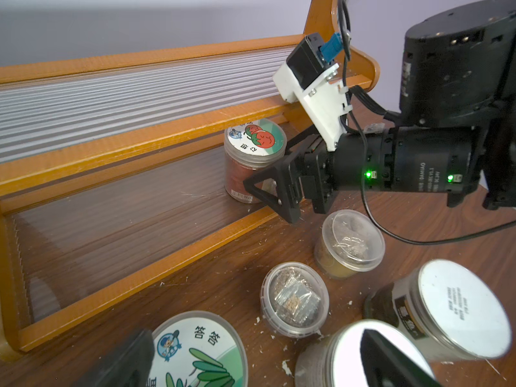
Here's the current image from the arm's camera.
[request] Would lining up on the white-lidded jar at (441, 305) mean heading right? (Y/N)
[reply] Y.
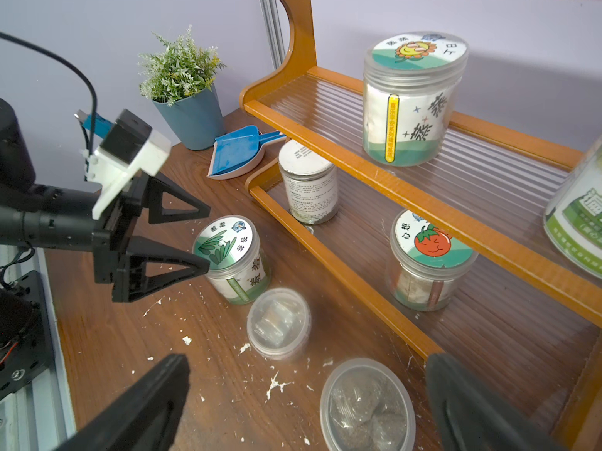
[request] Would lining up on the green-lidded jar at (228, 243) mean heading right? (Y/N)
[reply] N.
